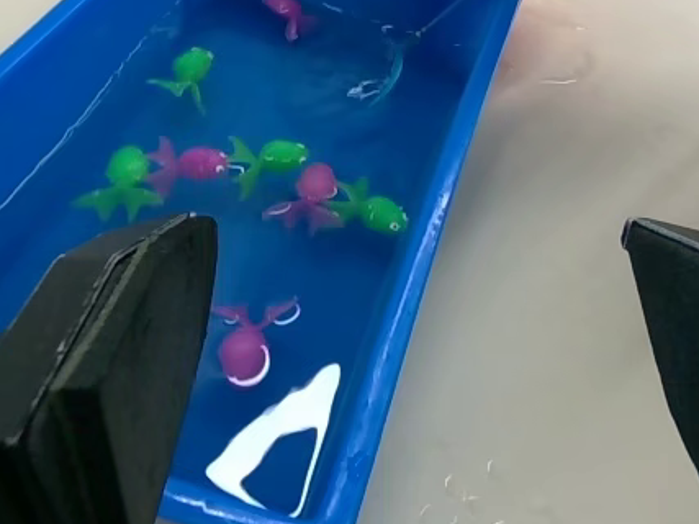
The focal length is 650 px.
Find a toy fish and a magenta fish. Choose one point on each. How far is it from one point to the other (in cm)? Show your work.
Toy fish: pixel (128, 167), depth: about 28.1 cm
Magenta fish: pixel (316, 184), depth: about 29.7 cm
Offset across the image: about 8.1 cm
Depth offset = 29.7 - 28.1 = 1.6 cm
Straight-line distance = sqrt(offset across the image^2 + depth offset^2) = sqrt(8.1^2 + 1.6^2) = 8.3 cm
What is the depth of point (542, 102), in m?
0.393
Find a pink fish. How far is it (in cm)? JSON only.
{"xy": [200, 161], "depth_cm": 29.5}
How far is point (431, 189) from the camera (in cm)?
24.8
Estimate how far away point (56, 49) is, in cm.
27.7
